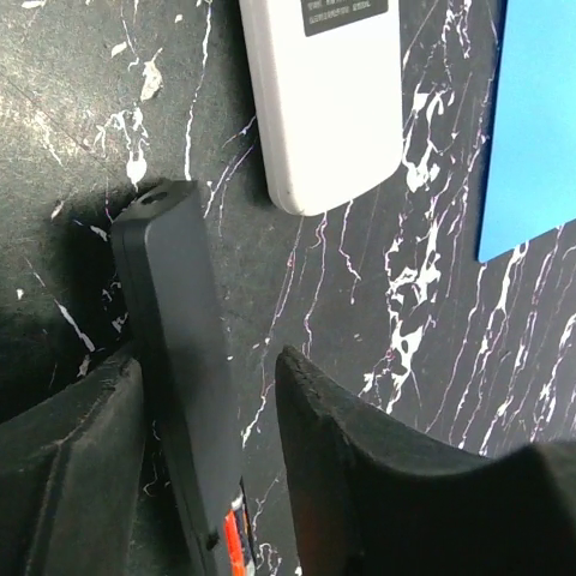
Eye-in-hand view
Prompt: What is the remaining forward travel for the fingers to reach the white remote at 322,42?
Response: 6.0 centimetres.

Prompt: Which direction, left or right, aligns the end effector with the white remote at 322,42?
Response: Right.

